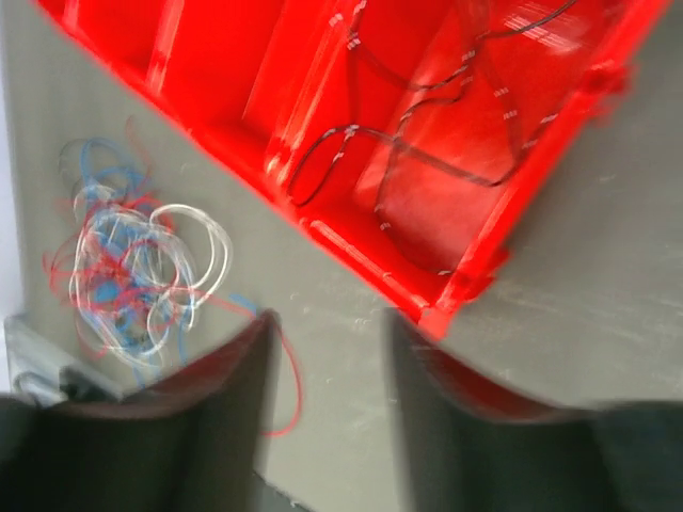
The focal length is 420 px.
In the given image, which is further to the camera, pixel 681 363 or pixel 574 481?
pixel 681 363

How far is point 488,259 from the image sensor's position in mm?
176

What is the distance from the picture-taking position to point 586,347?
22.8 centimetres

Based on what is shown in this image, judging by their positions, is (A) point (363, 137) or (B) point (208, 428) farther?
(A) point (363, 137)

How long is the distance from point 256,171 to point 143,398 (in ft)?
0.744

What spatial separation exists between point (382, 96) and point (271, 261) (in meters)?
0.166

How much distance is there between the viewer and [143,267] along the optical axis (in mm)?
454

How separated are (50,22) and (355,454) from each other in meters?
0.588

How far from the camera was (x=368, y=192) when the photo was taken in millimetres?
283

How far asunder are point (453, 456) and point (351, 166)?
0.697 ft

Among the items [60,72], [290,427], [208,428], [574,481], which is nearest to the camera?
[574,481]

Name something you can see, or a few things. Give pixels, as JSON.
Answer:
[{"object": "black cable", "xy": [399, 141]}]

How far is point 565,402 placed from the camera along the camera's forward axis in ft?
0.781

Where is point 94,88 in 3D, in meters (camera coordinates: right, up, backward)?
(-0.275, 0.191, -0.460)

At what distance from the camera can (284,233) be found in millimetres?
337

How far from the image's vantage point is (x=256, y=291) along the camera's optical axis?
14.29 inches

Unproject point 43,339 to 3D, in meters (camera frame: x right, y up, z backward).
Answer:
(-0.460, -0.124, -0.637)

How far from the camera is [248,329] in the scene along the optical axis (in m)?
0.120
